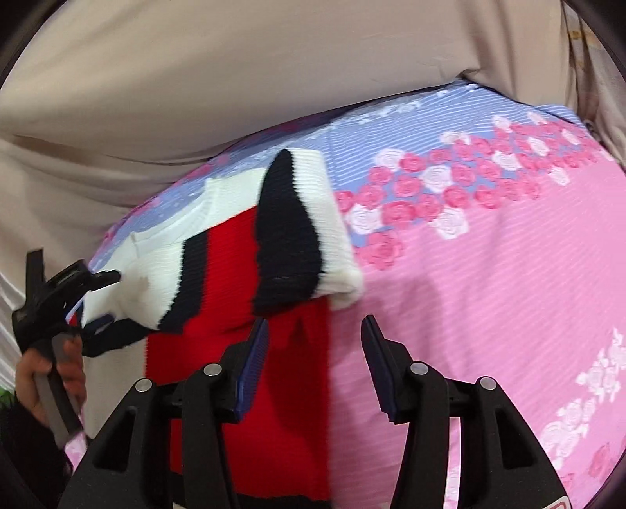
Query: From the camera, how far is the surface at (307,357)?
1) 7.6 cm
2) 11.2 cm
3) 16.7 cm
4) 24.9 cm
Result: 3
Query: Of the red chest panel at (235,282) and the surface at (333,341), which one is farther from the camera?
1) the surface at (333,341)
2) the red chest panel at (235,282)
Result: 2
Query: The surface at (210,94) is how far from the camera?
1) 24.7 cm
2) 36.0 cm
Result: 1
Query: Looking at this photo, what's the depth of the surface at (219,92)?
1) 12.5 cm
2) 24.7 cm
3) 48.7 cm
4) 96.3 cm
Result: 2
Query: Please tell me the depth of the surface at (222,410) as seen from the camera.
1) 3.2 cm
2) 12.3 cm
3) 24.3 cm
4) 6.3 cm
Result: 4
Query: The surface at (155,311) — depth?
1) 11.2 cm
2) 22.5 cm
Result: 2
